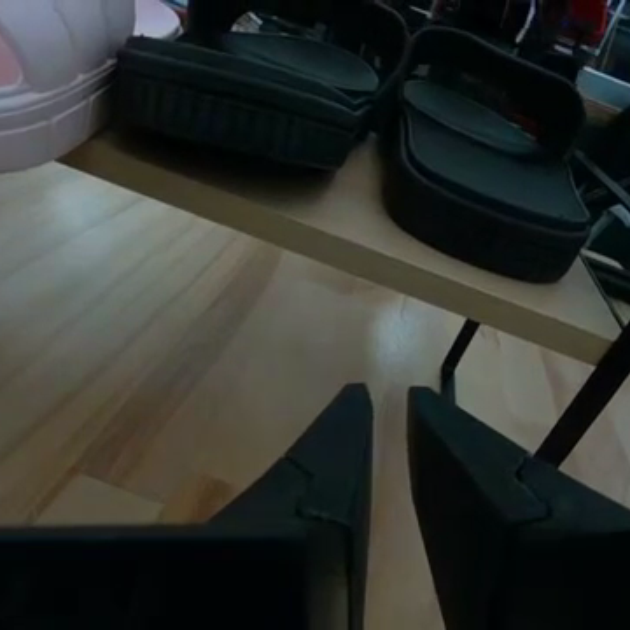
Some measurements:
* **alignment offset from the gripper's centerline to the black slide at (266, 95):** left by 3.6 cm / up by 6.2 cm
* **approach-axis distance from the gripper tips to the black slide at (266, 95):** 12.3 cm
